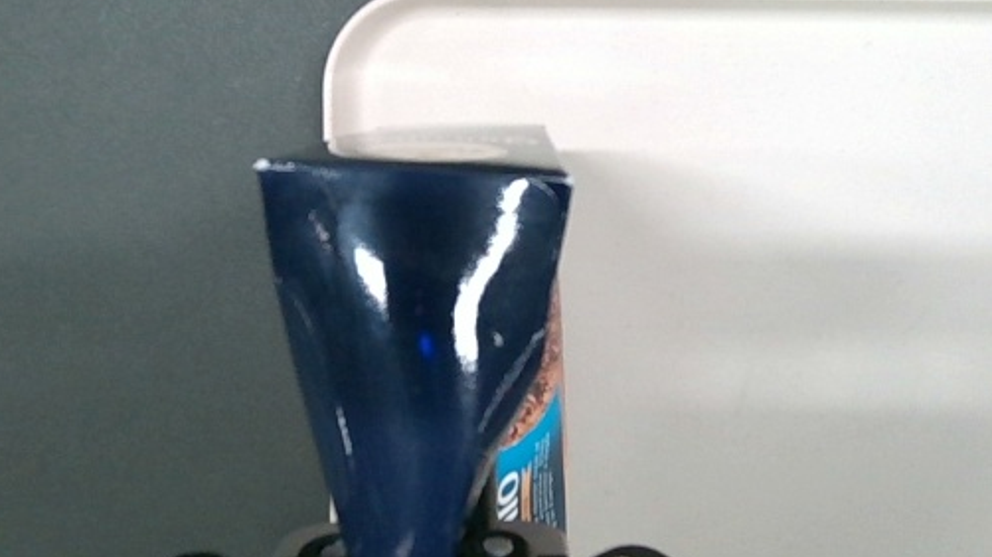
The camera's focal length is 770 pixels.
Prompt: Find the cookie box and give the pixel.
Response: (421,362)

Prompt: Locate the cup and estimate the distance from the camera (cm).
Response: No cup in view, so I can't say.

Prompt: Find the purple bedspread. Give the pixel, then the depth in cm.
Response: This photo doesn't show any purple bedspread.

